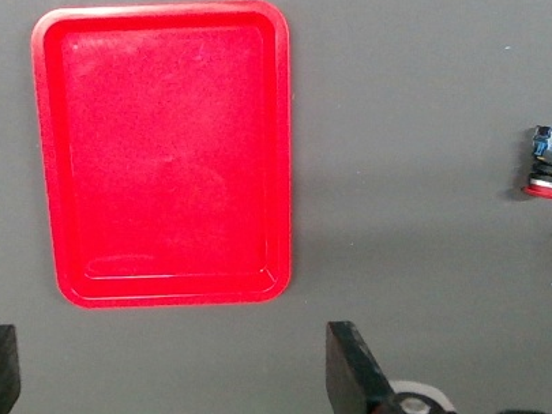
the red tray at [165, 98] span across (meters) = 0.26
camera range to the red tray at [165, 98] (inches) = 23
